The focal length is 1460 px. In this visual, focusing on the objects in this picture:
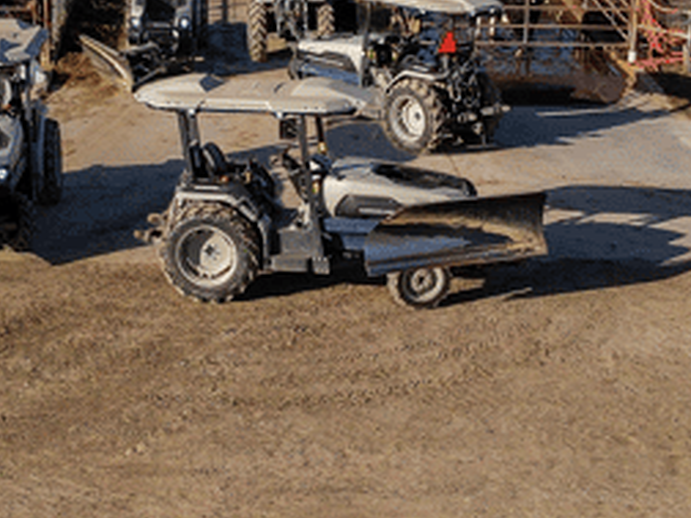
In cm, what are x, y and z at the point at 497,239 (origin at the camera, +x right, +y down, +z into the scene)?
(137, -18, 1348)

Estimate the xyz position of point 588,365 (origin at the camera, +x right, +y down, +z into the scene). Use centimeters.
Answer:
(206, 91, 1285)

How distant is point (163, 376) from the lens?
12346 mm

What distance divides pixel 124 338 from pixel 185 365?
2.59 feet

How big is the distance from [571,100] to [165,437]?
1089 cm

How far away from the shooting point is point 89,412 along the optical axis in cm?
1171

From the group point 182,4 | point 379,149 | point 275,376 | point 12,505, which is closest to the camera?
point 12,505

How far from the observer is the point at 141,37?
20.9 meters

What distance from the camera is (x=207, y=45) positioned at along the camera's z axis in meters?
22.5

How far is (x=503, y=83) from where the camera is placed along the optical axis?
21.3 meters

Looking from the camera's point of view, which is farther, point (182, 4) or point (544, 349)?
point (182, 4)

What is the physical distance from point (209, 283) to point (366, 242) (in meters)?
1.49

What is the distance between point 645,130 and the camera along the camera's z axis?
19.3 meters

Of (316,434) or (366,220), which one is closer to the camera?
(316,434)

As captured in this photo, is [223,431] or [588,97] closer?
[223,431]

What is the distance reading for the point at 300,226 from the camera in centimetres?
1348

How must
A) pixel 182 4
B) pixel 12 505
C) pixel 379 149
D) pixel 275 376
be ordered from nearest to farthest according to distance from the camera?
pixel 12 505
pixel 275 376
pixel 379 149
pixel 182 4

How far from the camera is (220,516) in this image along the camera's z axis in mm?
10351

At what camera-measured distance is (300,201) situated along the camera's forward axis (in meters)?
14.1

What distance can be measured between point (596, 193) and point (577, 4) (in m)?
9.42

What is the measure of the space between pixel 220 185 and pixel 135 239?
7.80 ft

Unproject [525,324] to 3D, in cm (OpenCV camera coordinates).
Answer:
(162, 59, 1363)

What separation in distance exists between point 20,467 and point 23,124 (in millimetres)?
5466
